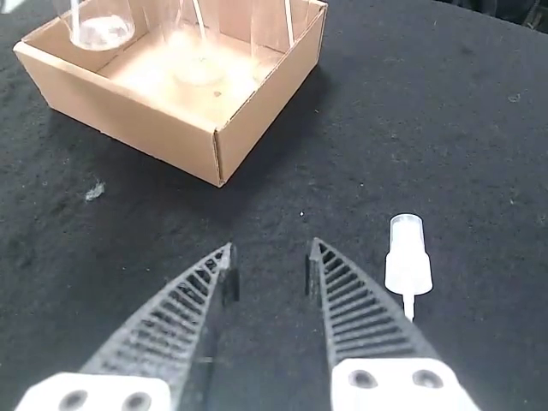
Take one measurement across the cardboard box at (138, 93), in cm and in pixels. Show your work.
Real span ≈ 18.0 cm
Edges: (41, 93), (294, 93)
Span in pixels = 294 − 41 = 253 px
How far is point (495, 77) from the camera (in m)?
0.31
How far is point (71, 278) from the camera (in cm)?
21.5
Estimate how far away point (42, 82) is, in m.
0.26
